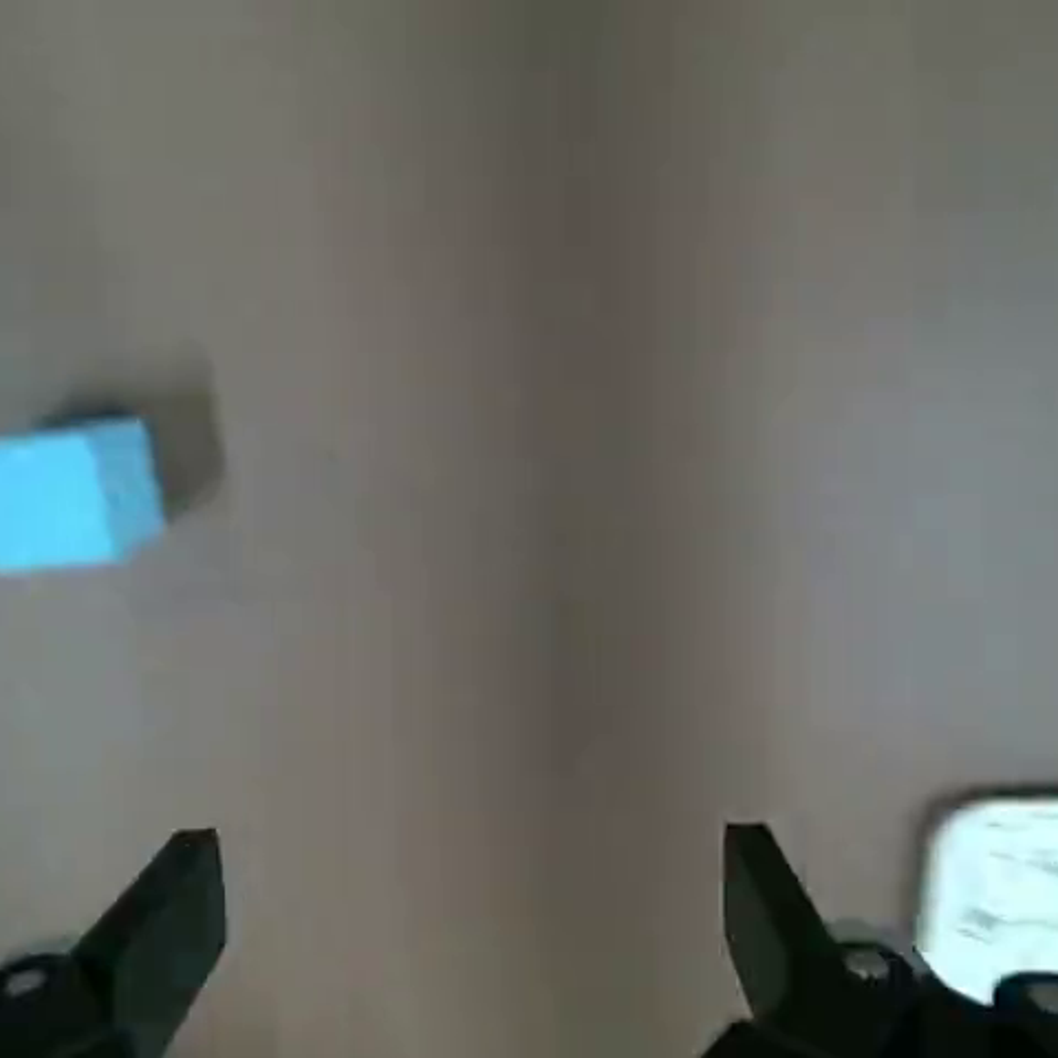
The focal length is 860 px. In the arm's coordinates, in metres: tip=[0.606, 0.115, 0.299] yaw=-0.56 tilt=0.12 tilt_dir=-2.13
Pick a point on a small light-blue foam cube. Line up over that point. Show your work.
Small light-blue foam cube: pixel (67, 497)
Where the gripper would land: (512, 506)
Gap right in the image ≈ -0.190 m
Gap up in the image ≈ 0.021 m
Image right, in the arm's axes = (cos(yaw), sin(yaw)) = (cos(-0.56), sin(-0.56)) = (0.847, -0.531)
Image up, in the arm's axes = (-sin(yaw), cos(yaw)) = (0.531, 0.847)
Move = gap right × image right + gap up × image up = -0.190 × (0.847, -0.531) + 0.021 × (0.531, 0.847) = (-0.150, 0.119) m
Target = tip + move = (0.606, 0.115) + (-0.150, 0.119) = (0.456, 0.234) m
Length of the move = √((-0.150)² + 0.119²) = 0.191 m
Already lined up (within 0.02 m)? 0.191 ≥ 0.02, so no
